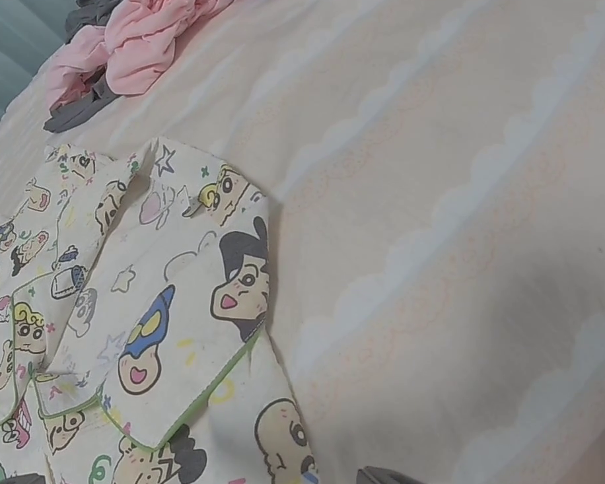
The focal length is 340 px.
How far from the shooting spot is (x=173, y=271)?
192 mm

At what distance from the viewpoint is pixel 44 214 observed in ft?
0.938

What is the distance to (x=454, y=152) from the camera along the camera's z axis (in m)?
0.167

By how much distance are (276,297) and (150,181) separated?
0.152 meters

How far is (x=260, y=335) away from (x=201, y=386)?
0.035m

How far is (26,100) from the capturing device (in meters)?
0.727

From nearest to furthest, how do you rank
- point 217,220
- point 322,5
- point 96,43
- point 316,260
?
point 316,260, point 217,220, point 322,5, point 96,43

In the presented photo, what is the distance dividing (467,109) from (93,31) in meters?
0.424

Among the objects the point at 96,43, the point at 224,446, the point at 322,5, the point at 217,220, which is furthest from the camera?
the point at 96,43

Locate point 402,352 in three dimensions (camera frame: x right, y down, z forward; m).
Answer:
(0.040, 0.041, 0.130)

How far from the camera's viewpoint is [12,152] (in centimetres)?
53.8

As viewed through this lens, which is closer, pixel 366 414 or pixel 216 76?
pixel 366 414

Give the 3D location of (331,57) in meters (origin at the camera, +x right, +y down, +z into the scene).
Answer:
(0.025, -0.126, 0.234)

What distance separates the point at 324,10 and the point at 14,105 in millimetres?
1077

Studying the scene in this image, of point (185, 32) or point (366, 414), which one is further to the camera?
point (185, 32)

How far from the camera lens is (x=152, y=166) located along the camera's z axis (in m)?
0.248

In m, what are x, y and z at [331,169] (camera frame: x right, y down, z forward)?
(0.016, -0.038, 0.186)

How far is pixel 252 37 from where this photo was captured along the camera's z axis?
0.961 feet

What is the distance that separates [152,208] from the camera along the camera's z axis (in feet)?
0.749

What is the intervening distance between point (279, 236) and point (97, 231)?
15.3 centimetres

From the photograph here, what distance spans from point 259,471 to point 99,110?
45.2 centimetres

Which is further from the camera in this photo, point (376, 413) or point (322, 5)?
point (322, 5)

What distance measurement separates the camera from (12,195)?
1.332 feet
